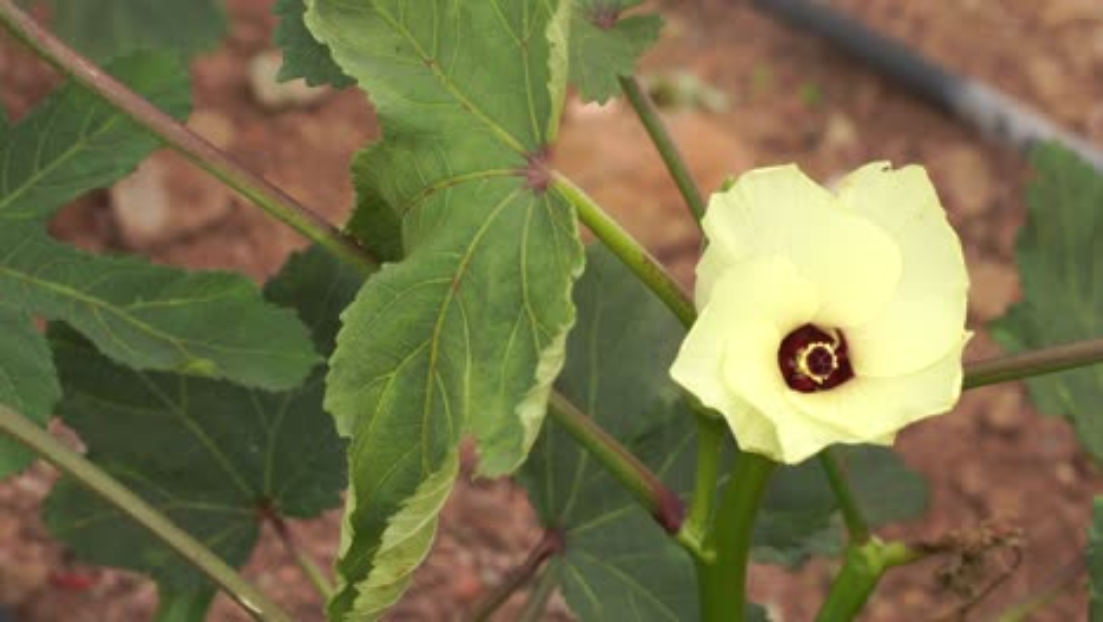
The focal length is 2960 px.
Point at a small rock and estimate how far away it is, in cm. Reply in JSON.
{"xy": [166, 201], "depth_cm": 133.0}
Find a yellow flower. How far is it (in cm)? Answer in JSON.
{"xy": [826, 309], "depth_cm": 68.7}
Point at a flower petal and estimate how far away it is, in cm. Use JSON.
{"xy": [920, 276], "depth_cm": 68.3}
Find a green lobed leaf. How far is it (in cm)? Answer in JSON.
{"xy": [201, 446], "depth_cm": 87.4}
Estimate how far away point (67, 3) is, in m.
1.24
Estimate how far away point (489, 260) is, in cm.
71.7
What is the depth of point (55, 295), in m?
0.79
